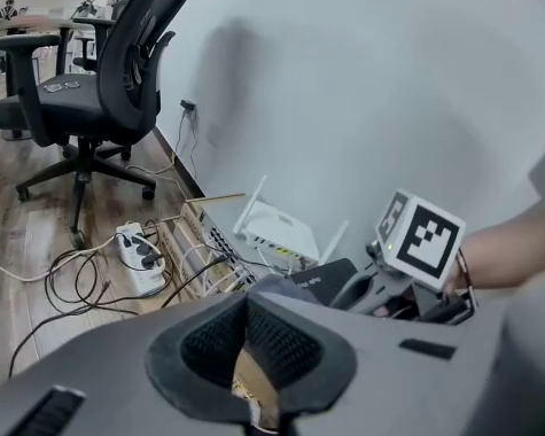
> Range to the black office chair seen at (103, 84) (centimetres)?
22.1 cm
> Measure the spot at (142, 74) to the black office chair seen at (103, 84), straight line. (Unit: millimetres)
173 mm
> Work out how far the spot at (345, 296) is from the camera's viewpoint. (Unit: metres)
0.223 m
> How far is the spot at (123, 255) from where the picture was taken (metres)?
0.388 m
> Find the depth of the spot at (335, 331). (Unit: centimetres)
6.8 cm
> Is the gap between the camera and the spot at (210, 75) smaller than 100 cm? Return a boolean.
True
